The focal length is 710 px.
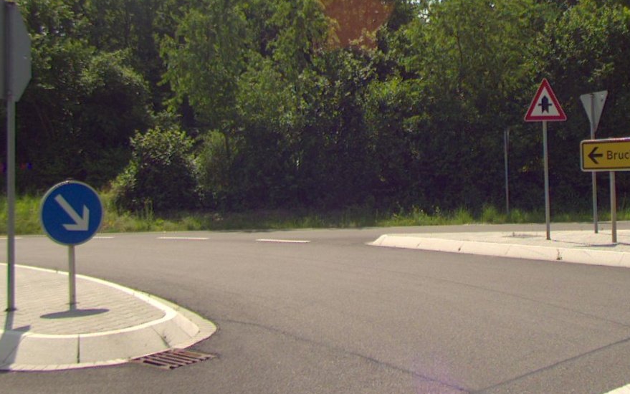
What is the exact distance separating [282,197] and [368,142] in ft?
11.5

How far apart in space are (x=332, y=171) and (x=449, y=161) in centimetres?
408

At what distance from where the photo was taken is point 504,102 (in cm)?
2554

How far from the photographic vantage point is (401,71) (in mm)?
32234

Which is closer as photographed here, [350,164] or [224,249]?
[224,249]

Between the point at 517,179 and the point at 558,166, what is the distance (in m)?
1.53

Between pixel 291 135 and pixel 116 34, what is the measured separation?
1549 cm

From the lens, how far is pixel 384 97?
25.1 meters

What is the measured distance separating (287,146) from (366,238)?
962 cm

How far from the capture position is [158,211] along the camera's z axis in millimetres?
24367

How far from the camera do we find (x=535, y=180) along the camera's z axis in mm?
26063

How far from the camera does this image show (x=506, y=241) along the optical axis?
39.5ft

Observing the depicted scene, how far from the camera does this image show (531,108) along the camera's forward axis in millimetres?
12409

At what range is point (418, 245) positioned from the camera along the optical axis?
13.3 metres

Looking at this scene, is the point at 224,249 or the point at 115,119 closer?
the point at 224,249

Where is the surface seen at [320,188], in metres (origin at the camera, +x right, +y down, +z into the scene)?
(0.20, -0.29, 24.77)

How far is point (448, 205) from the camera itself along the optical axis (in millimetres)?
24679

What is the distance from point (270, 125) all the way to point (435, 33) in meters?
7.30

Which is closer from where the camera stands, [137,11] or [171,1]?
[137,11]

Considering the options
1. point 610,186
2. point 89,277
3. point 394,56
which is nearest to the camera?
point 89,277

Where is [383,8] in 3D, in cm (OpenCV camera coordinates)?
(428, -1125, 4332)

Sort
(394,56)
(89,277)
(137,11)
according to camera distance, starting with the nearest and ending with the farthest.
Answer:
(89,277) < (394,56) < (137,11)

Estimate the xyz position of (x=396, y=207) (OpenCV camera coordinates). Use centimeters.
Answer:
(284, 34, 2460)
